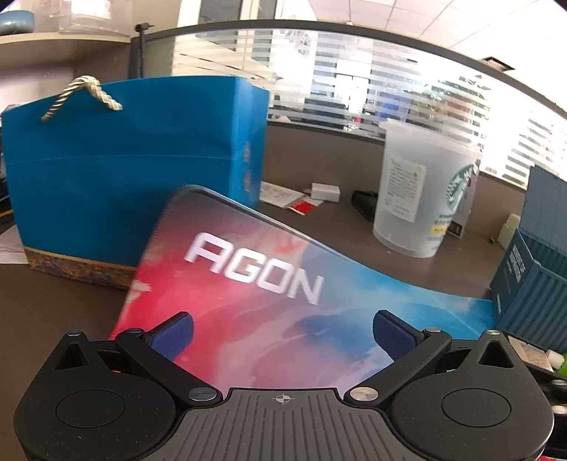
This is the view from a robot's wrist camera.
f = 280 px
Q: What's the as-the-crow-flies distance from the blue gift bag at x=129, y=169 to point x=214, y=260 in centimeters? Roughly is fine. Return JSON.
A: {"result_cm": 10}
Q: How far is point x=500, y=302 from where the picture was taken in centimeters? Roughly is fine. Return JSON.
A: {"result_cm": 25}
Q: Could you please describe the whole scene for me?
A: A black gripper is in the foreground over a dark desk, in front of a glossy red and blue surface printed with the word AGON. Behind it are a large blue container with a rope handle, a translucent white cup with a green logo, and a dark open box at the right edge. A low curved divider runs along the back, with window blinds beyond it.
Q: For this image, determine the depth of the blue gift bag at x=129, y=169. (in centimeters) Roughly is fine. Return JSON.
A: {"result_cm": 18}
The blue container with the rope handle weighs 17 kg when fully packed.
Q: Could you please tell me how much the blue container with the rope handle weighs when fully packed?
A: 17 kg
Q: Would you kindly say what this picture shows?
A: It shows a black gripper in front of a cluttered desk holding a blue container with a rope handle, a translucent cup and a colourful printed surface.
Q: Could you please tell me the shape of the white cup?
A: Round and tapered, narrower at the bottom
